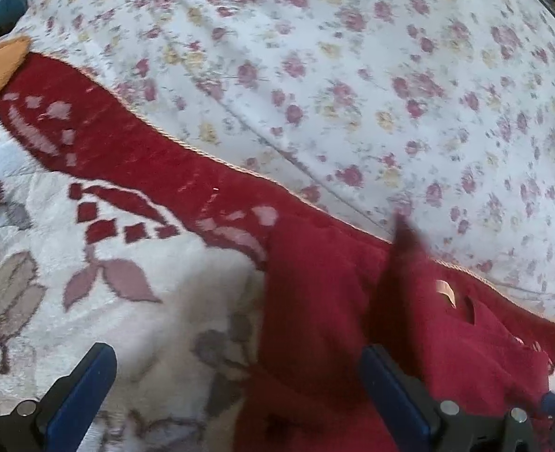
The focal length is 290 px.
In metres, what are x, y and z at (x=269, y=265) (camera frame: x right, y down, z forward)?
(-0.006, 0.027, 0.198)

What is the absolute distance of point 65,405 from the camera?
0.171ft

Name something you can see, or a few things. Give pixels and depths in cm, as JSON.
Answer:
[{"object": "small dark red garment", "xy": [317, 303], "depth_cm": 17.2}, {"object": "tan neck label", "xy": [445, 292], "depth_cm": 28.1}]

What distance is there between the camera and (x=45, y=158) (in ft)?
0.628

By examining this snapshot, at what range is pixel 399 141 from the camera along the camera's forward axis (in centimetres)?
30.9

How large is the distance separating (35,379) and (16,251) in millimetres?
113

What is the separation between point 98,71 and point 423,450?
43.5 centimetres

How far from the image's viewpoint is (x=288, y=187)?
34.0cm

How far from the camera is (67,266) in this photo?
17.9 centimetres

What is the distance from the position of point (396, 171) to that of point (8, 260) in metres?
0.402

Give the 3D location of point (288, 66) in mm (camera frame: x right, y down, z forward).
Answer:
(19, -184, 296)

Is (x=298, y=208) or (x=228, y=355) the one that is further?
(x=298, y=208)

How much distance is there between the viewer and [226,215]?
262mm

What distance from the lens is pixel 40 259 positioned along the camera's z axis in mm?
171

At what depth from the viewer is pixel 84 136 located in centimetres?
23.3

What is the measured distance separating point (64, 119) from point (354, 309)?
30.6 centimetres

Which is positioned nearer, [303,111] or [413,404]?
[413,404]

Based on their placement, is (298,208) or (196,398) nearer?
(196,398)
